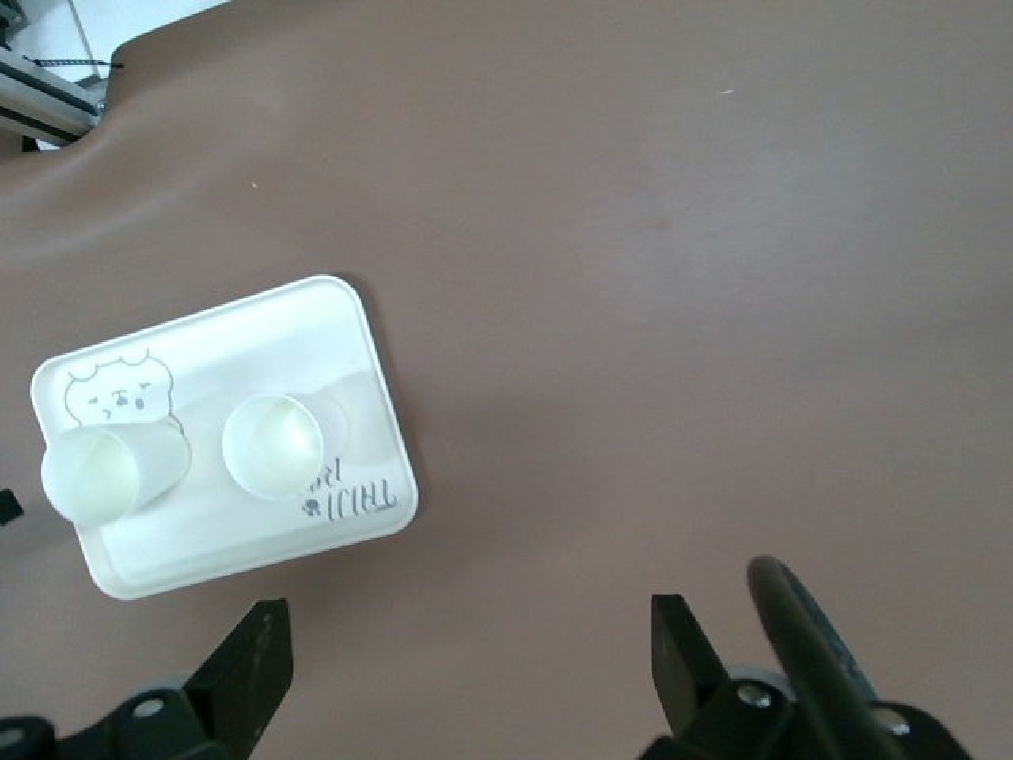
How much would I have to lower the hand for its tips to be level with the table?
I'd estimate 34 cm.
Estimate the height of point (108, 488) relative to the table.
It's 8 cm up.
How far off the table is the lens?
The camera is at 50 cm.
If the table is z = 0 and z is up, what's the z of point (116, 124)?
It's 0 cm up.
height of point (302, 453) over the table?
It's 3 cm up.
